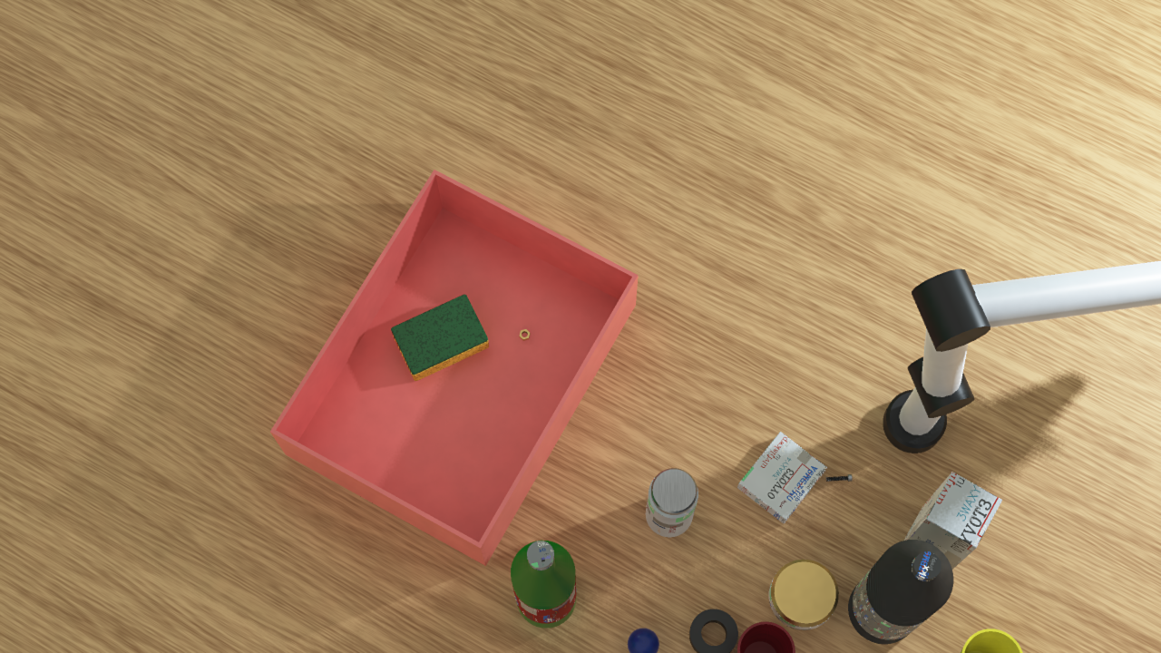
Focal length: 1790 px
Measured from the camera, the bottle at pixel (544, 583) is 204 centimetres away.
The depth of the box at pixel (782, 477) is 228 centimetres.
Measured from the camera, the point at (485, 540) is 217 centimetres away.
Measured from the camera, the point at (587, 289) is 238 centimetres away.
The estimated depth of the sponge at pixel (440, 337) from the camera is 233 centimetres.
The segment joining the box at pixel (782, 477) and the sponge at pixel (440, 337) has a length of 48 centimetres.
The point at (834, 35) sits 250 centimetres from the camera.
